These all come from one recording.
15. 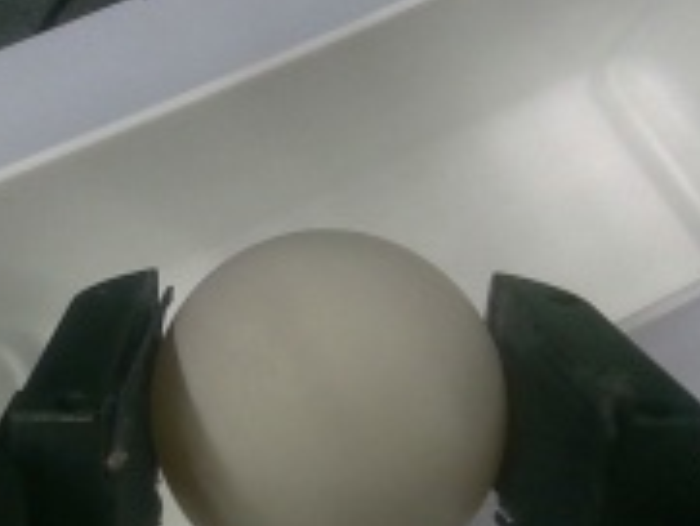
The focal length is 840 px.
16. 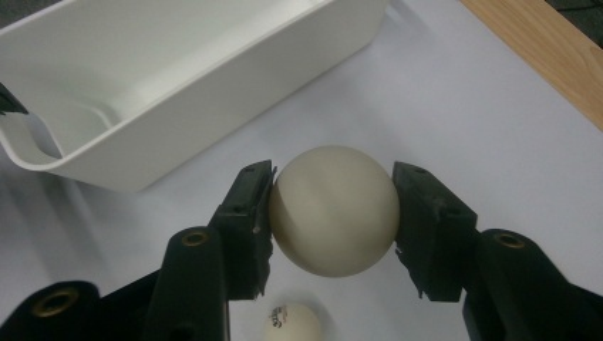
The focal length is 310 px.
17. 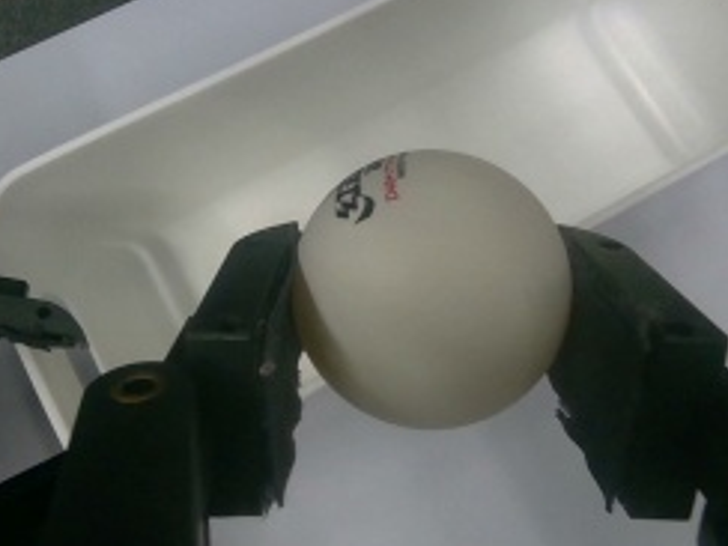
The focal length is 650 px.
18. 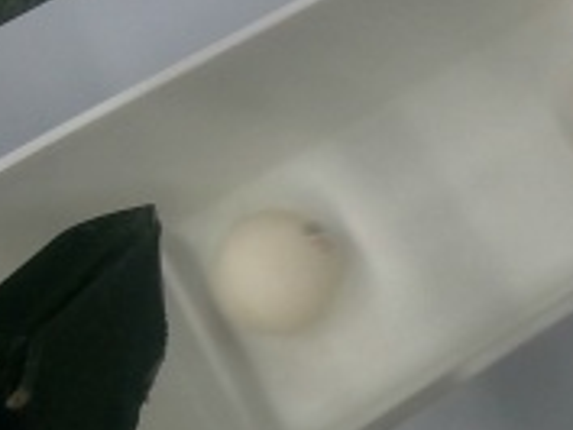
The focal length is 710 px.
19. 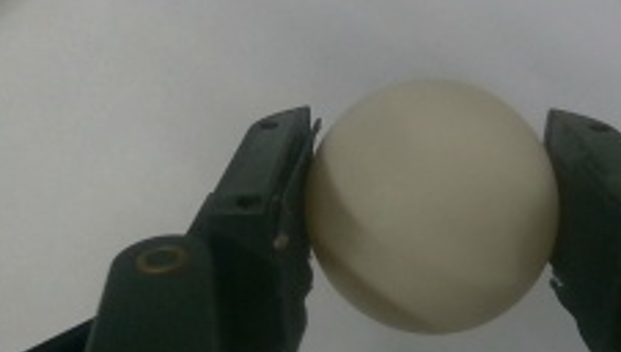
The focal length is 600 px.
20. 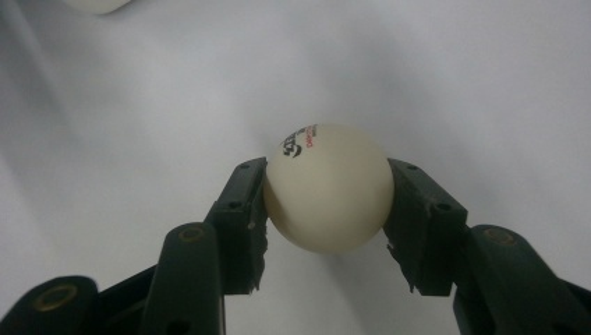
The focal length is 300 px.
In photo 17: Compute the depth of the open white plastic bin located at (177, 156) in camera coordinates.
222 millimeters
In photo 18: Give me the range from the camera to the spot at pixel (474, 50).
250 millimeters
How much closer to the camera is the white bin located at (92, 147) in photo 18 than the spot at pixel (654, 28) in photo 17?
102 millimeters
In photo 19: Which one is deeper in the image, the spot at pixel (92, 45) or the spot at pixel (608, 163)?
the spot at pixel (92, 45)
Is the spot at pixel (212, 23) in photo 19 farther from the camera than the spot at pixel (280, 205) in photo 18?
no
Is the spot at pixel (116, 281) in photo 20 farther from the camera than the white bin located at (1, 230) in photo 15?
no
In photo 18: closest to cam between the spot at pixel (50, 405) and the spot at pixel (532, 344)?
the spot at pixel (50, 405)
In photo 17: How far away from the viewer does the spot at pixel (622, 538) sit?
260 millimeters
